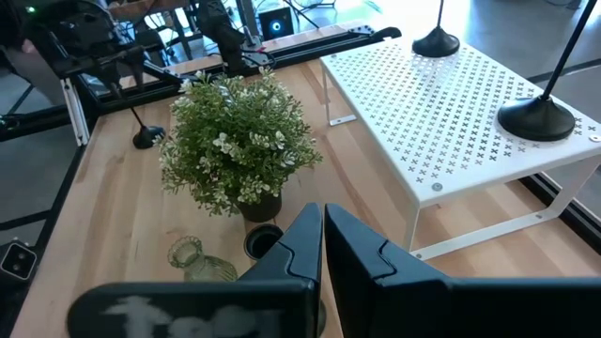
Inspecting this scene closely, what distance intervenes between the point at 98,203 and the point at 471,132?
1.948ft

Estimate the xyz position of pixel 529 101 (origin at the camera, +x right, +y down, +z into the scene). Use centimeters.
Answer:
(24.1, -7.1, 32.0)

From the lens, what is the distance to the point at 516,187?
441 millimetres

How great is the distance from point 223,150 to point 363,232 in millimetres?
248

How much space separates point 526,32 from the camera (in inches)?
95.23

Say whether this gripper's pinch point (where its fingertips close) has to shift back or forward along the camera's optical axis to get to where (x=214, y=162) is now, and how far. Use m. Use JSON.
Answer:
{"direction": "forward", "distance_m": 0.219}

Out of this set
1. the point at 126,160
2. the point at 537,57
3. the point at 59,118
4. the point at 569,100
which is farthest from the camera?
the point at 537,57

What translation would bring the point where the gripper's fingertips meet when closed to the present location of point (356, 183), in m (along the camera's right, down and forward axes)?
(0.078, 0.004, 0.380)

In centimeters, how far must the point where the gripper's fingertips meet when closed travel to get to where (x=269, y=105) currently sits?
24.3

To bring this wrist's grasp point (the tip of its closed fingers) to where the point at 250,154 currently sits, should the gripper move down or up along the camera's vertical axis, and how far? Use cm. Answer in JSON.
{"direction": "up", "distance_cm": 3.4}

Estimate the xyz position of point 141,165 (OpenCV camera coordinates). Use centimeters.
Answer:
(-31.2, -0.7, 59.8)

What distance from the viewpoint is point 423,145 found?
1.087 ft

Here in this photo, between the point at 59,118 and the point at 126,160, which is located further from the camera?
the point at 59,118

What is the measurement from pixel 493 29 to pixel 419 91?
9.205 feet

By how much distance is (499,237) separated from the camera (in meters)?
0.39

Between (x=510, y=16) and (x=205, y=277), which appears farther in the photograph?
(x=510, y=16)

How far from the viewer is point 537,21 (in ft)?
8.29

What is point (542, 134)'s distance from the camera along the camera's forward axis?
307 mm

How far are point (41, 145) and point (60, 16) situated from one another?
0.40 metres

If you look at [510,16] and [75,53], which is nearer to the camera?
[75,53]

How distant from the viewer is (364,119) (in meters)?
0.38

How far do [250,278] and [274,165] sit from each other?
0.916 feet

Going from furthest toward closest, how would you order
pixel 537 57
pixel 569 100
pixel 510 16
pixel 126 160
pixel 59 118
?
pixel 510 16 > pixel 537 57 > pixel 569 100 > pixel 59 118 > pixel 126 160

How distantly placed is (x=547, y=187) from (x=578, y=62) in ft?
7.74

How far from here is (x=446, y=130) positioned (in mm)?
341

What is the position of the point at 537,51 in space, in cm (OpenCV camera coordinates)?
(172.5, -86.0, 220.9)

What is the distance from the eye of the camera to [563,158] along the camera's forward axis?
295mm
